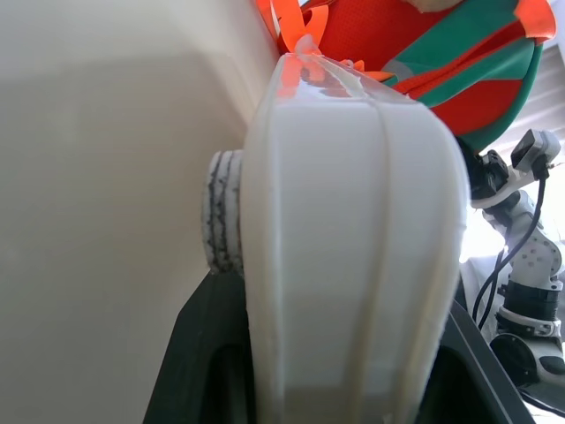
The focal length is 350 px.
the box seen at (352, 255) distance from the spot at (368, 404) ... 1.0 in
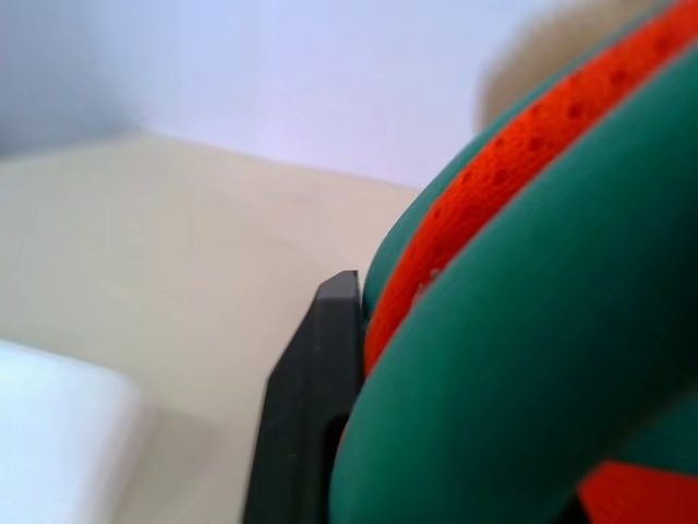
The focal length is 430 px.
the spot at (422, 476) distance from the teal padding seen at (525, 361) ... 0.8 in
